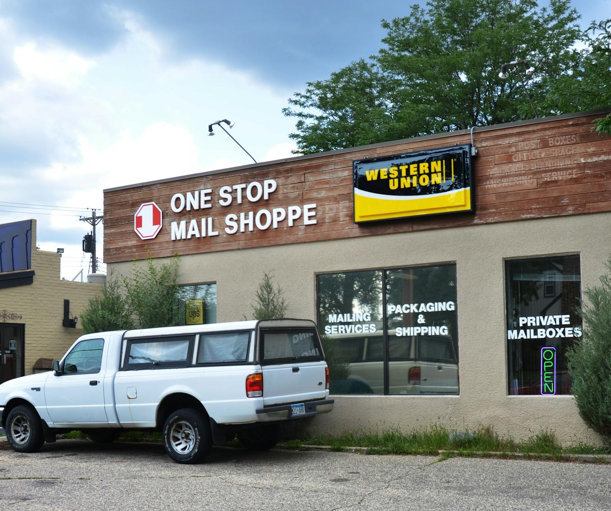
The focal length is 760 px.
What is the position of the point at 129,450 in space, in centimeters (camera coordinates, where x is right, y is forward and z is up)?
(-289, 1240, -320)

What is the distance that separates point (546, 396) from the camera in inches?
436

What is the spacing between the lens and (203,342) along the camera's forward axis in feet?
34.9

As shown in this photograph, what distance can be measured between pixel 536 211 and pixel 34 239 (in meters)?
19.4

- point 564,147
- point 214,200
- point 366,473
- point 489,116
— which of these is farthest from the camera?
point 489,116

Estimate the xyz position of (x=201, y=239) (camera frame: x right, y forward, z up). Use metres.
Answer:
(-2.00, 14.66, 0.31)

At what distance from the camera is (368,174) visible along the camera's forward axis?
12.9 meters

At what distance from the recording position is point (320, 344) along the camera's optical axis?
11448 millimetres

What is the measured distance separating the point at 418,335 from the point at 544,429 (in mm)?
2438

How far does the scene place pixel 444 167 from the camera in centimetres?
1218

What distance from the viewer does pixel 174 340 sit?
430 inches

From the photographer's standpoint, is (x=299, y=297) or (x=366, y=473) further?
(x=299, y=297)

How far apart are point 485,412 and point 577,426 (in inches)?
52.9

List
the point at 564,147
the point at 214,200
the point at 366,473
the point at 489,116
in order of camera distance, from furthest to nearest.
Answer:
the point at 489,116, the point at 214,200, the point at 564,147, the point at 366,473

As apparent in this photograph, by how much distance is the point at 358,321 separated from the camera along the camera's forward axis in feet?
42.2

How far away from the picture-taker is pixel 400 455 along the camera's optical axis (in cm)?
1103

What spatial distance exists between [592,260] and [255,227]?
5945 millimetres

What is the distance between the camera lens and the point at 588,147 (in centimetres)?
1126

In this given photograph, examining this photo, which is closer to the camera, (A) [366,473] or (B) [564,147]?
(A) [366,473]

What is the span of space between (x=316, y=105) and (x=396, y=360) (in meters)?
22.7

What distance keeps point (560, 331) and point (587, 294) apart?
80cm

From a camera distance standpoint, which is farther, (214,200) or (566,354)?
(214,200)

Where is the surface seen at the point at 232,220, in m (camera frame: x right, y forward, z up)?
(-1.38, 14.33, 0.66)
